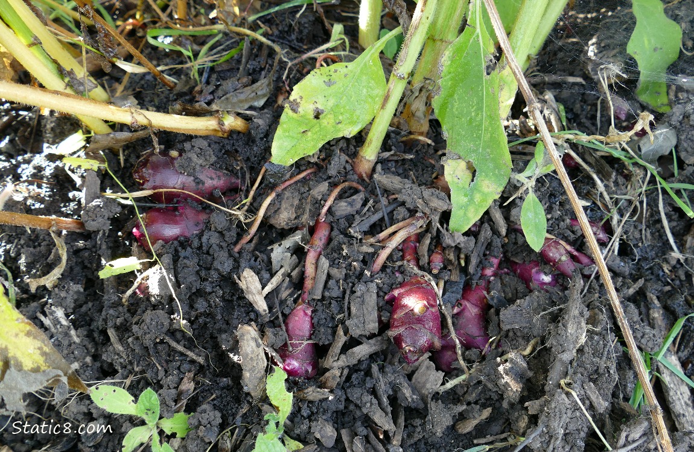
In the real world, how long is the wood chip at <252, 360>? In centimetres, please. No need to be exact. Write numbers in words. Answer: Five centimetres
In the real world, how wide is the wood chip at <252, 360>? In centimetres, please. No need to be exact. Write numbers in words. Answer: Two centimetres
how long is the reddish root at <266, 206>
In centimetres, please. No need to be exact. Write numbers in words. Answer: Nine centimetres
Let me know the depth of the green leaf at <472, 127>. In centimetres, please. No need to be exact. Write numbers in words. Answer: Forty-three centimetres
how far away is the wood chip at <252, 360> from the green leaf at <472, 127>
In centimetres, please. No need to be exact. Write numbers in words. Answer: Twenty-three centimetres
